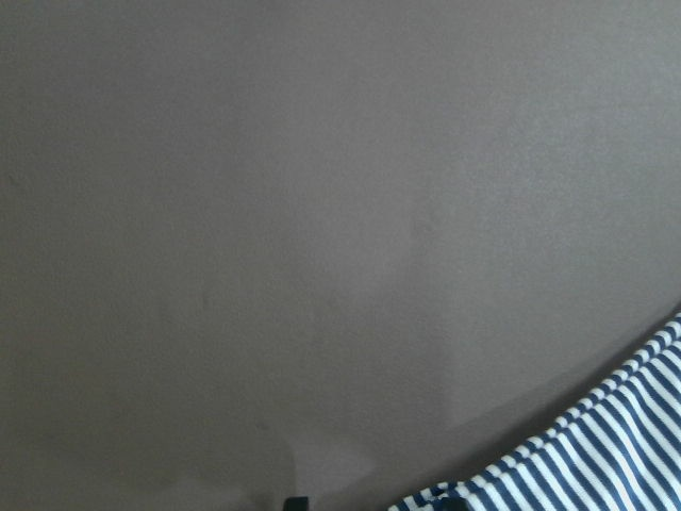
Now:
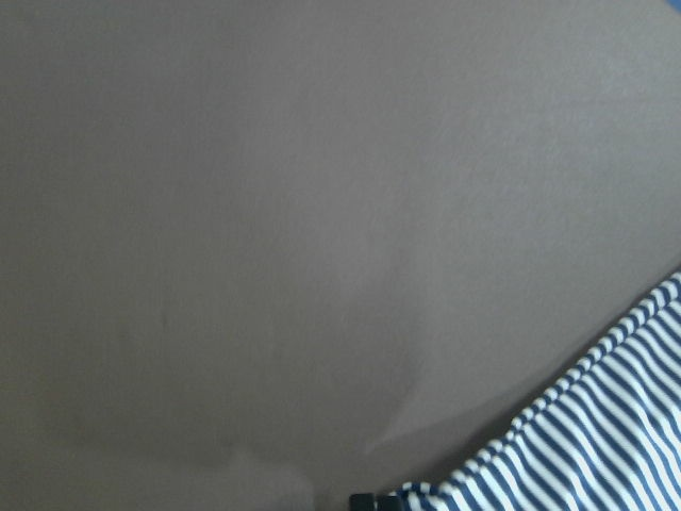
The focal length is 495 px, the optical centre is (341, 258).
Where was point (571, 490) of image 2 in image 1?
[613, 491]
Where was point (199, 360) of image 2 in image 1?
[234, 339]
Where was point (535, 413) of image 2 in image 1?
[582, 412]
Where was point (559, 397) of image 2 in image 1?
[606, 397]
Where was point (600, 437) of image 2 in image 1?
[644, 440]
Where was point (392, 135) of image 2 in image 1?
[440, 115]
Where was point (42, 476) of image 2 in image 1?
[67, 453]
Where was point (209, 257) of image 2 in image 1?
[247, 233]
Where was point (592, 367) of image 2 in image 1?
[639, 369]
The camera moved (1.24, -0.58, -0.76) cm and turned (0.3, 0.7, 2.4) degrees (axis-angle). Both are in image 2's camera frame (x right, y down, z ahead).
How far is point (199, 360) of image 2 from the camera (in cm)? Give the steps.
Same point in image 1: (234, 339)
Lens distortion: small
With the camera's turn undone = (234, 339) rotated by (-0.3, -0.7, -2.4) degrees = (231, 346)
Parallax in x = 231 − 199 = 32 px
Pixels from centre = 231 − 341 = -110 px
Depth = (focal length × move right − pixels from centre × move ahead) / parallax = (495 × 1.24 − (-110) × (-0.76)) / 32 = (613.8 − 83.6) / 32 = 530.2 / 32 = 16.6 cm
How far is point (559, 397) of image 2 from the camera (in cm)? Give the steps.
Same point in image 1: (606, 397)
Lens distortion: small
With the camera's turn undone = (606, 397) rotated by (-0.3, -0.7, -2.4) degrees = (604, 388)
Parallax in x = 604 − 559 = 45 px
Pixels from centre = 604 − 341 = 263 px
Depth = (focal length × move right − pixels from centre × move ahead) / parallax = (495 × 1.24 − 263 × (-0.76)) / 45 = (613.8 − (-199.88)) / 45 = 813.68 / 45 = 18.1 cm
